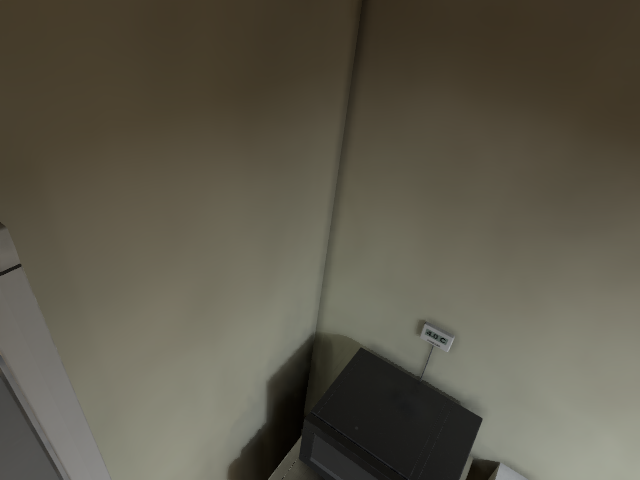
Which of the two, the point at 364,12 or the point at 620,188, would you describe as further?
the point at 364,12

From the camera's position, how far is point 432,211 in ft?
3.80

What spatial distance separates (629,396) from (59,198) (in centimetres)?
134.9

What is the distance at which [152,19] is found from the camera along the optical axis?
586mm

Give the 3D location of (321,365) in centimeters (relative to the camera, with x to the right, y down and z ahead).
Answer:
(0.7, 54.4, 180.0)

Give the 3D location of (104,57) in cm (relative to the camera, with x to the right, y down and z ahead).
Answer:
(-28.6, -24.3, 55.2)

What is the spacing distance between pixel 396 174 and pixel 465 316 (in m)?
0.48

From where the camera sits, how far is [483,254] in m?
1.13

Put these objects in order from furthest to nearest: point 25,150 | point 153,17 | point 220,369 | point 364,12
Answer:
point 220,369 → point 364,12 → point 153,17 → point 25,150

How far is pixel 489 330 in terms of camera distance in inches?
48.41

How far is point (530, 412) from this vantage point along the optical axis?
4.197 feet

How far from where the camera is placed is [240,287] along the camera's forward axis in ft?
3.54

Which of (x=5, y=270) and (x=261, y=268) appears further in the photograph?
(x=261, y=268)

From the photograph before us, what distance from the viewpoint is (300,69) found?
91.6 centimetres

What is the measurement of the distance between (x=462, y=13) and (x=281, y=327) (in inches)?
40.71

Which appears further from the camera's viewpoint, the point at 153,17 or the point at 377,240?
the point at 377,240

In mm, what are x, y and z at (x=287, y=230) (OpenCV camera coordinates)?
(-91, -27, 1166)

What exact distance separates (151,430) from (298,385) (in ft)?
2.92

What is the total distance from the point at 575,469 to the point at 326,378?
0.94m

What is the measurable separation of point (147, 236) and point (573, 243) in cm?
94.1

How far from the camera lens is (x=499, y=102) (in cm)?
93.9

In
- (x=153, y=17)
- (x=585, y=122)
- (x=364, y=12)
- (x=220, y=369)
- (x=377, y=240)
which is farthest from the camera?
(x=377, y=240)

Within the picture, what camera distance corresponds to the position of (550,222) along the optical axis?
3.260 feet
